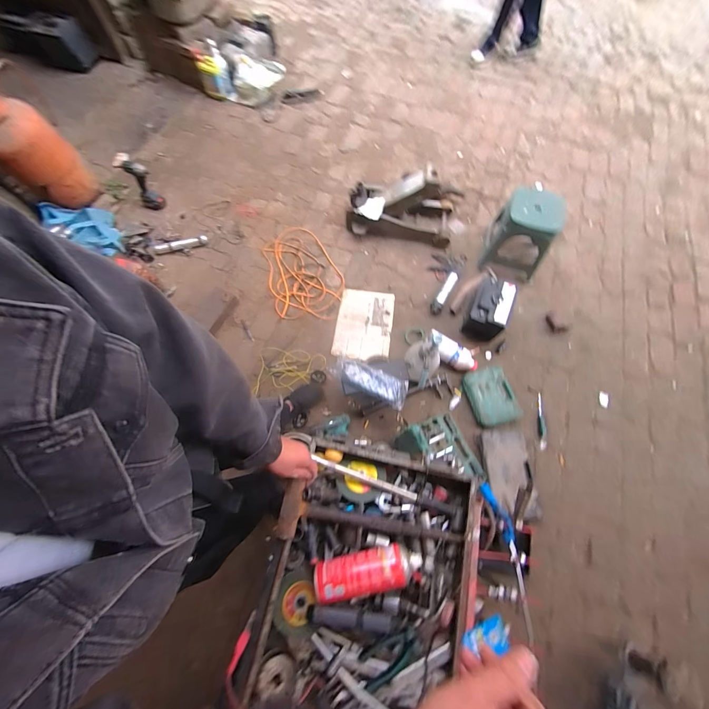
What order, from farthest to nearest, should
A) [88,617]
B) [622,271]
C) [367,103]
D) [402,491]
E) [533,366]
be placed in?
[367,103], [622,271], [533,366], [402,491], [88,617]

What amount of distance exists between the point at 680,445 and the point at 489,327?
0.87 m

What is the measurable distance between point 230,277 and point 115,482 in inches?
61.89

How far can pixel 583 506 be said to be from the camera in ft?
3.84

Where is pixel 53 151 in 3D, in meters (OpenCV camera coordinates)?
(-1.373, -0.924, 1.429)

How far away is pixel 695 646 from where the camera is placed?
1.01 m

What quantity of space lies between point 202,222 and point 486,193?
5.358 feet

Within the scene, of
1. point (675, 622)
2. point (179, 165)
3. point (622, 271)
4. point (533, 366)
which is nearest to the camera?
point (675, 622)

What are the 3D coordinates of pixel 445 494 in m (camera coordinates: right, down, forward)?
(0.185, 0.285, 0.637)

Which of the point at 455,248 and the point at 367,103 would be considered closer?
the point at 455,248

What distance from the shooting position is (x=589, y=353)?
1.43 metres

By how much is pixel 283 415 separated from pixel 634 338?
1.62 meters

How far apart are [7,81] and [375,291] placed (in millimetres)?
2203

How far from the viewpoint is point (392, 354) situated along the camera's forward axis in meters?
1.44

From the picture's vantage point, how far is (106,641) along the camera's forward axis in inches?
8.62

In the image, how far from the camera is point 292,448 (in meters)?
0.58

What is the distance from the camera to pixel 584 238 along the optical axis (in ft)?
5.59

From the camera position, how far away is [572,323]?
4.894 feet

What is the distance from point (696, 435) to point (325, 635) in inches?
63.96

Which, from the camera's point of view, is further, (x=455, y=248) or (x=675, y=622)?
(x=455, y=248)

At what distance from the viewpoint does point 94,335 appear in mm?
226

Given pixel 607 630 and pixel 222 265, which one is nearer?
pixel 607 630

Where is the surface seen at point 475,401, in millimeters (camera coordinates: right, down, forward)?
(524, 204, 1353)
